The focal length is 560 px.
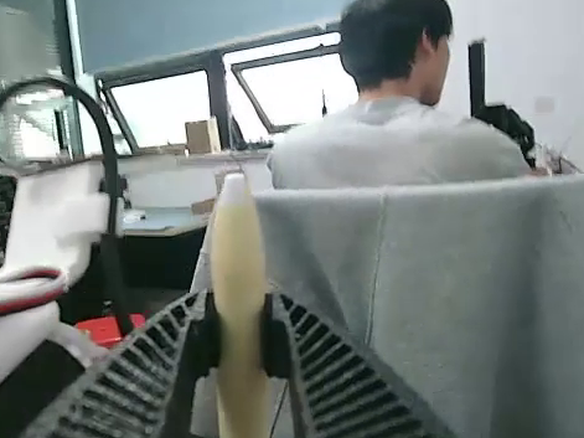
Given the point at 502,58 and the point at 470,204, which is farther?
the point at 502,58

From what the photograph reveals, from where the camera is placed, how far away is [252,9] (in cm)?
227.1

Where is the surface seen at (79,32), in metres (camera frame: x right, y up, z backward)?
(-1.052, 0.923, -2.757)

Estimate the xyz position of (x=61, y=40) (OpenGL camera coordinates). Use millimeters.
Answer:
(-1153, 893, -2778)

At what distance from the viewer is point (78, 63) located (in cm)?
278.2

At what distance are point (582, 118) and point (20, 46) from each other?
99.74 inches

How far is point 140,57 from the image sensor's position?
2.594 meters

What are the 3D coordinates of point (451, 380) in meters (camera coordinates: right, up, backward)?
(0.149, -0.150, -0.535)

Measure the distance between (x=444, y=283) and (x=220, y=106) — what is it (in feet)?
6.583

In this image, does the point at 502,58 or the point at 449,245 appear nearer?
the point at 449,245

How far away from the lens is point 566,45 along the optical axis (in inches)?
68.65

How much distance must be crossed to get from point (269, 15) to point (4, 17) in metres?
1.450

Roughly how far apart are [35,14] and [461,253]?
2874mm

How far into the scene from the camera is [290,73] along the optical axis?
2025 millimetres

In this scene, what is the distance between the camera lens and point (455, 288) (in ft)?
1.736

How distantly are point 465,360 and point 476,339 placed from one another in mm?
22

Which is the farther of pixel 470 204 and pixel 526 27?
pixel 526 27

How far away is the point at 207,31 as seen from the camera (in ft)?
7.841

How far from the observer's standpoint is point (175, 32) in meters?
2.475

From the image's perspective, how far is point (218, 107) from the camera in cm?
241.2
